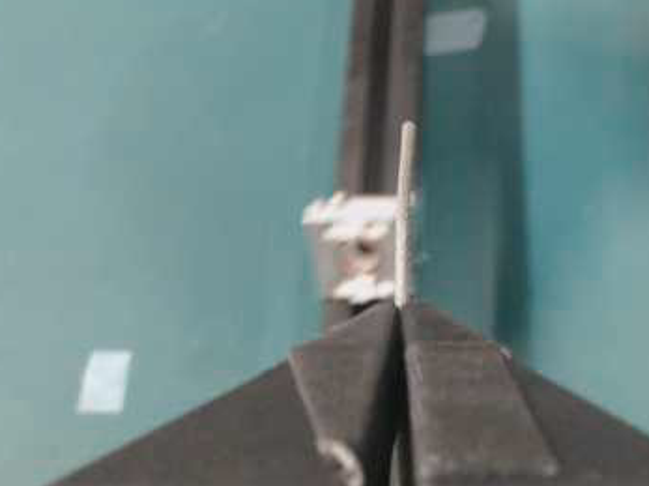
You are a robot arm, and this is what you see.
(1) Work out whether the spot at pixel (x=393, y=185) or the spot at pixel (x=326, y=180) is the more distant one.
Solution: The spot at pixel (x=326, y=180)
(2) How much is the distance from the spot at pixel (x=8, y=449) to the spot at pixel (x=19, y=107)?
Solution: Around 12.3 cm
(3) How far away does the spot at pixel (x=14, y=55) sit from the point where this was shot?
Solution: Around 39.4 cm
(4) Camera distance of the spot at pixel (x=98, y=243)?
Solution: Around 33.8 cm
(5) Relative to the camera, is the spot at pixel (x=266, y=473) nearer than the spot at pixel (x=19, y=107)?
Solution: Yes
(6) i need the depth for the spot at pixel (x=8, y=449)
Solution: Around 29.6 cm
